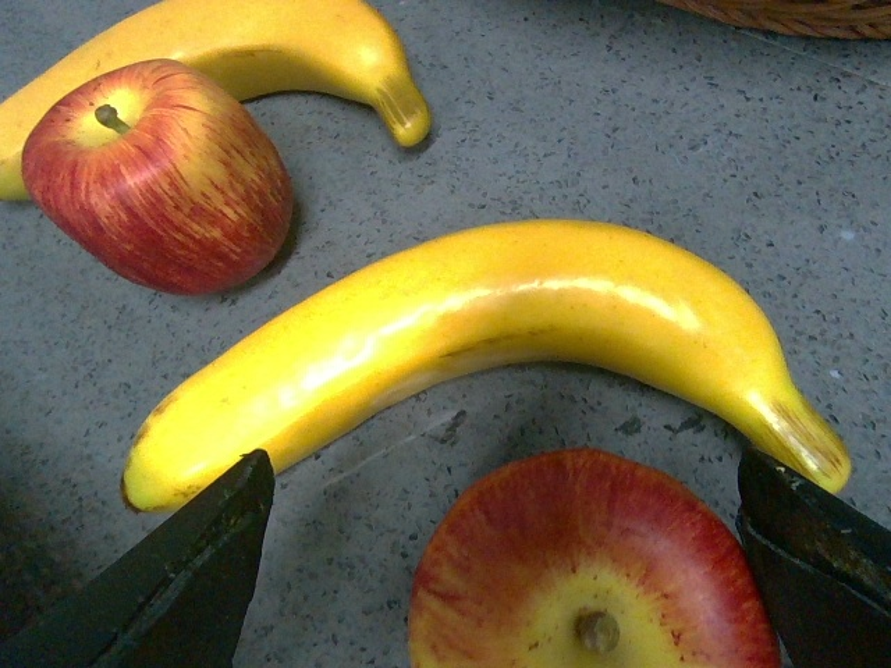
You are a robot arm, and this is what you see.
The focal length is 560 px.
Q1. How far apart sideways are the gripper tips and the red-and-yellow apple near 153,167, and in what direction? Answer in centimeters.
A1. left 8.8

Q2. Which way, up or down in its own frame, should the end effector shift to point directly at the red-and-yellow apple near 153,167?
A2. up

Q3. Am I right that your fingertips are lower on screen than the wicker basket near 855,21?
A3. yes

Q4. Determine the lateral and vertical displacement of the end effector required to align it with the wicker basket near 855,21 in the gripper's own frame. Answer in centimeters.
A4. right 12.9; up 7.0

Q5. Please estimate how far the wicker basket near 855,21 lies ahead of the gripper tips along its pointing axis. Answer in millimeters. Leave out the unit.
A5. 137

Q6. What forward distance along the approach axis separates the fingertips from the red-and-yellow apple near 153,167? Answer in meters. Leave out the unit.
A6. 0.077

